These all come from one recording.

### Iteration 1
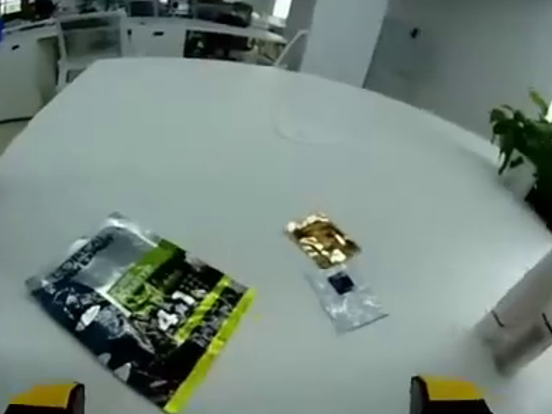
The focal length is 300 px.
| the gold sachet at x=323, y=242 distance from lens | 30.7 cm |

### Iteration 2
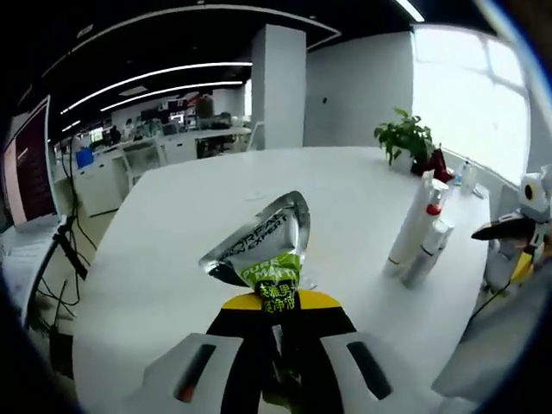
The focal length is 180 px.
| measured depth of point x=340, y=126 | 290.2 cm |
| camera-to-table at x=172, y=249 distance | 32.1 cm |
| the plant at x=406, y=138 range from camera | 72.8 cm |

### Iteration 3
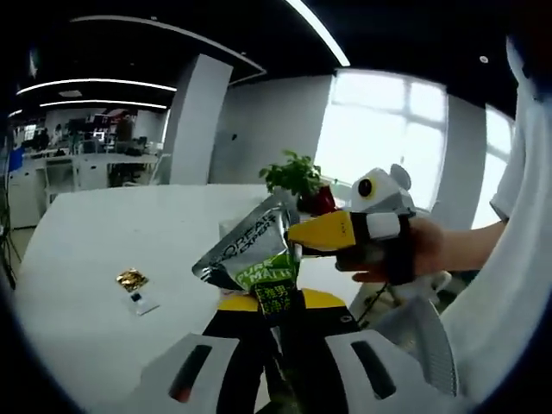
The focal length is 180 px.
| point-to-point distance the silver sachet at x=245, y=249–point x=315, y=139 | 268.3 cm |
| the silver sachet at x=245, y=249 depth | 12.1 cm |
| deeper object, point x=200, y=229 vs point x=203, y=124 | point x=203, y=124 |
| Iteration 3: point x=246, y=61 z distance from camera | 236.7 cm |
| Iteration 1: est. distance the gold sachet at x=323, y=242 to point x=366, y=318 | 9.4 cm |

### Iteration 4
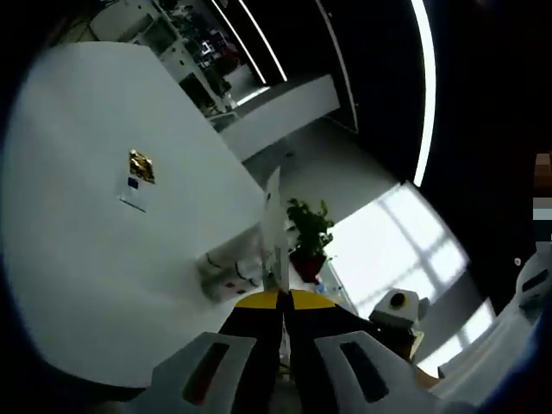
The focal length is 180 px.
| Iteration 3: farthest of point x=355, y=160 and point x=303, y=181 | point x=355, y=160 |
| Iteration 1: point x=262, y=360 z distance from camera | 19.1 cm |
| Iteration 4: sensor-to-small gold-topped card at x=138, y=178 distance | 25.4 cm |
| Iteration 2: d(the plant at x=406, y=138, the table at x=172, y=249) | 105.2 cm |
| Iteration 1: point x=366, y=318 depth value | 24.4 cm |
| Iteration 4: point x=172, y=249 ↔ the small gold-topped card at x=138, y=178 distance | 14.5 cm |
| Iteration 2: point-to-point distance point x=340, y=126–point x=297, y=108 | 81.1 cm |
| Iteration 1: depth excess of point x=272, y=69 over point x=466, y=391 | 88.4 cm |
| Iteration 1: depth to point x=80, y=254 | 21.4 cm |
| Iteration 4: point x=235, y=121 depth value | 259.0 cm |
